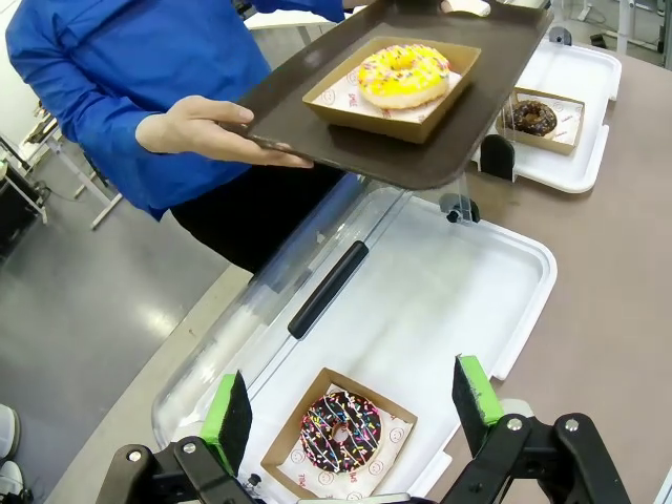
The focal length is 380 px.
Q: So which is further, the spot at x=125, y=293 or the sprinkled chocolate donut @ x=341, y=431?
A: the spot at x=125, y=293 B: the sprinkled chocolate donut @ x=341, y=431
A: A
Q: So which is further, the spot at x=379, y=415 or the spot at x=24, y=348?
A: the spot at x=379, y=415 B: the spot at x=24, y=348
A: B
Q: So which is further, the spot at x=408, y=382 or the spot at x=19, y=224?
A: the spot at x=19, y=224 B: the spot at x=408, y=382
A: A
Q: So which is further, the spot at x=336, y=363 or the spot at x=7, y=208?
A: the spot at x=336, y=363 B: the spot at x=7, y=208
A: B
